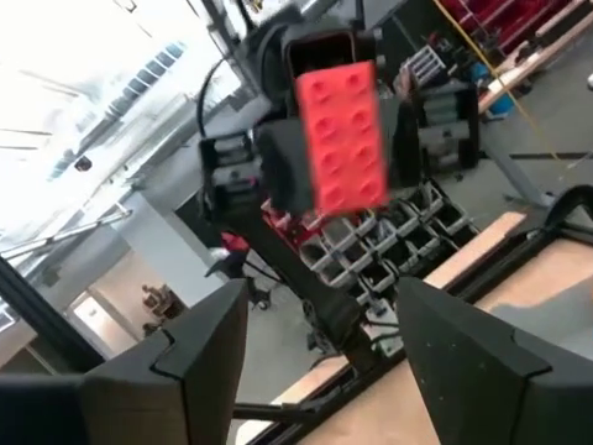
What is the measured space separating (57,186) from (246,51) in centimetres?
462.7

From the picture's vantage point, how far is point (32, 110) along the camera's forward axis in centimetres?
340.8

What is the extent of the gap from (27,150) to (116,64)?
1172mm

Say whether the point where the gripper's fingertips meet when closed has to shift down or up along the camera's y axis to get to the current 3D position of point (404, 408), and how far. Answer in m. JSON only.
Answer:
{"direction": "down", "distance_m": 0.248}

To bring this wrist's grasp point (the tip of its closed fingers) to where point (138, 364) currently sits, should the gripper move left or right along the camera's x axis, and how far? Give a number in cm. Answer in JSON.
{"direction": "left", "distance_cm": 3.1}

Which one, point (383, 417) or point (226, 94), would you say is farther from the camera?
point (226, 94)

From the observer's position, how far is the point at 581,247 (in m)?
0.583

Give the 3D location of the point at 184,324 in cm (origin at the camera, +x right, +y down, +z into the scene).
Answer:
(-2.1, 1.9, 7.5)

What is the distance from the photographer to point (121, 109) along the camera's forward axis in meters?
4.009

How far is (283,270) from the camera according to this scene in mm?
646

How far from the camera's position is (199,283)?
493.9 centimetres

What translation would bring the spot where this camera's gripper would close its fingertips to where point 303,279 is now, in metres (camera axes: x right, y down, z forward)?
(0.004, 0.075, 0.543)

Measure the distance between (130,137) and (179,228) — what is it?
4.065 ft

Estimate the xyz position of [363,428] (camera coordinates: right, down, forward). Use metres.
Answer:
(0.100, 0.309, 0.597)

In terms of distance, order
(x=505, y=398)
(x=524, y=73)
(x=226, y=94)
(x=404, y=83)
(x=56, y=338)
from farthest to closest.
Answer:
(x=226, y=94)
(x=404, y=83)
(x=524, y=73)
(x=56, y=338)
(x=505, y=398)

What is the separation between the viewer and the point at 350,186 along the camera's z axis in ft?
0.605

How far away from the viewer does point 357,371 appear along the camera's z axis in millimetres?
686

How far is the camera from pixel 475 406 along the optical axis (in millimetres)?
70

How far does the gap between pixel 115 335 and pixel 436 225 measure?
4.160 m

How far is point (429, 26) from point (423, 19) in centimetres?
10.8

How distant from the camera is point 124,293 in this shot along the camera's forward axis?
489.8cm

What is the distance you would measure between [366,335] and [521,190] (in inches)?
88.72

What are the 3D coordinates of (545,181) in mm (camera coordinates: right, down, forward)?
(1669, -278, 2720)

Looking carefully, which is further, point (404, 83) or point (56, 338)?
point (404, 83)

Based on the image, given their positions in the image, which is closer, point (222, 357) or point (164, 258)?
point (222, 357)

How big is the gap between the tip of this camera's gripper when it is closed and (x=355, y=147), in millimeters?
91

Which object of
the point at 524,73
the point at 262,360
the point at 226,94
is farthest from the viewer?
the point at 226,94
